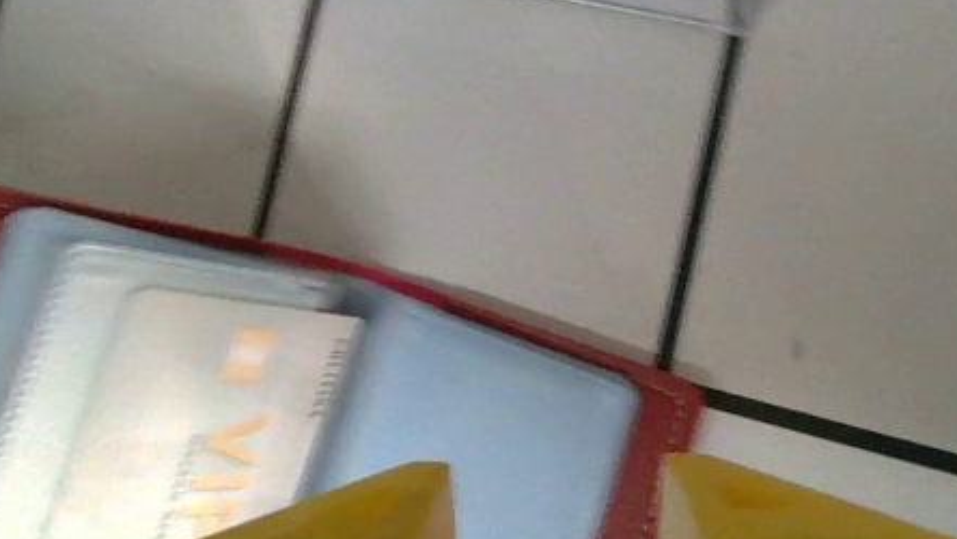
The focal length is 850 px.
whats the distance to the small red leather-look card holder at (669, 402) from the gripper fingers
Reply in plain English. Measured at the fingertips, my distance to the small red leather-look card holder at (669, 402) is 8.0 centimetres.
